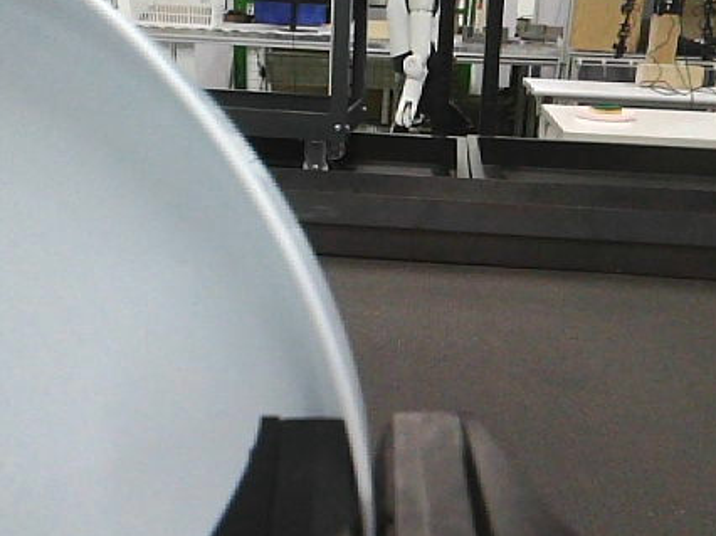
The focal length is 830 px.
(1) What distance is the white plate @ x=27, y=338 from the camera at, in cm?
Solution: 16.0 centimeters
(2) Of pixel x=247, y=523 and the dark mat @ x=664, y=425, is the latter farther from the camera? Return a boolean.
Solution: true
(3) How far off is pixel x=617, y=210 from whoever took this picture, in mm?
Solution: 970 millimeters
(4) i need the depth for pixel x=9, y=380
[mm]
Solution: 160 millimeters
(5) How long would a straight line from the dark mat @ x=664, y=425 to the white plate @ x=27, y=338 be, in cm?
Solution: 59.4 centimeters
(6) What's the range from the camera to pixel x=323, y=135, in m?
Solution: 1.710 meters
